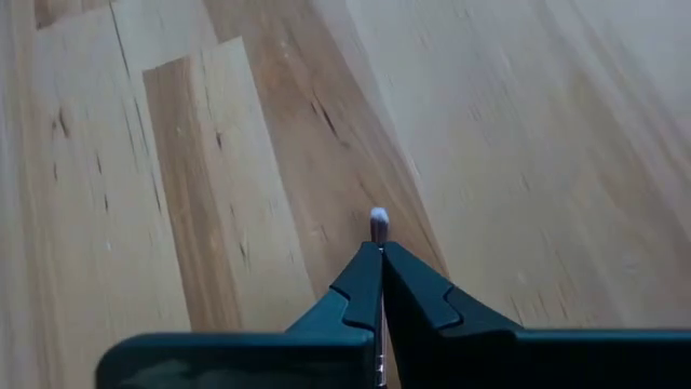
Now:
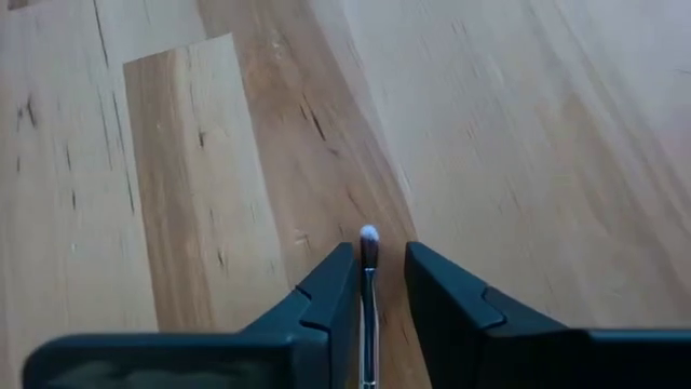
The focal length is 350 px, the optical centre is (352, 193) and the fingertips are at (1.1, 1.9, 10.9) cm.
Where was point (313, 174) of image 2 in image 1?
[326, 166]
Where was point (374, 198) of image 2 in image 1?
[384, 184]
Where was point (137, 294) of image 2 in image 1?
[169, 288]
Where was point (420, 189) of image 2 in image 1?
[430, 174]
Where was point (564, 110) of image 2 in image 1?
[571, 91]
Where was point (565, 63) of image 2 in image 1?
[572, 42]
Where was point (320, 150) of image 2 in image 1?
[331, 144]
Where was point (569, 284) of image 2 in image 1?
[584, 263]
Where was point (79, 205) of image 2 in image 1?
[110, 207]
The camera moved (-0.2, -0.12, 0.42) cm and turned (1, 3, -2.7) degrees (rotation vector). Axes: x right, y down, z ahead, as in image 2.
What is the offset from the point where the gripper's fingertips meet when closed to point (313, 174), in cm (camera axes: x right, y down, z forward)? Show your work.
Match in image 1: (326, 166)
Lens distortion: small
Without the rotation = (326, 166) rotated by (-1, -3, 2.7) degrees = (309, 170)
Shift in x = 309 - 313 = -4 px, too small to triangulate
Depth by eye ≈ 11.9 cm
Right of the camera = (x - centre x) × depth / focal length = (313 - 352) × 11.9 / 350 = -1.3 cm
Down from the camera = (y - centre y) × depth / focal length = (174 - 193) × 11.9 / 350 = -0.6 cm
From the fingertips = (right, down, depth) - fingertips = (-1.3, -0.6, 11.9) - (1.1, 1.9, 10.9) = (-2.4, -2.5, 1.0) cm
Between the fingers? no
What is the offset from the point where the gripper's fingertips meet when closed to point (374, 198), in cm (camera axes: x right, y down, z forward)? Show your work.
Match in image 1: (384, 184)
Lens distortion: small
Without the rotation = (384, 184) rotated by (-1, -3, 2.7) degrees = (366, 191)
Shift in x = 366 - 374 = -8 px, too small to triangulate
Depth by eye ≈ 11.7 cm
Right of the camera = (x - centre x) × depth / focal length = (374 - 352) × 11.7 / 350 = 0.7 cm
Down from the camera = (y - centre y) × depth / focal length = (198 - 193) × 11.7 / 350 = 0.2 cm
From the fingertips = (right, down, depth) - fingertips = (0.7, 0.2, 11.7) - (1.1, 1.9, 10.9) = (-0.4, -1.7, 0.8) cm
Between the fingers? maybe
